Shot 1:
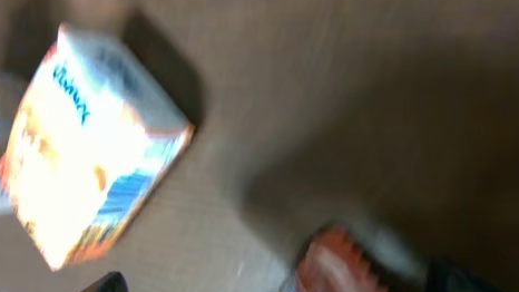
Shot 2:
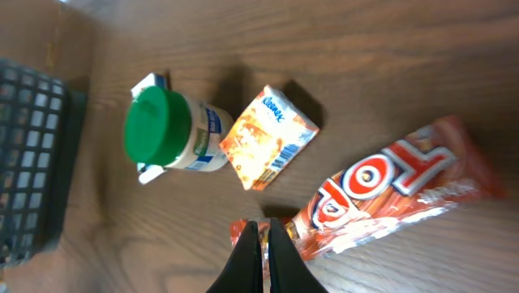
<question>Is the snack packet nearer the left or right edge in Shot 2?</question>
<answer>right</answer>
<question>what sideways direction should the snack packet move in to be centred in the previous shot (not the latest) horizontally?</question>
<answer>right</answer>
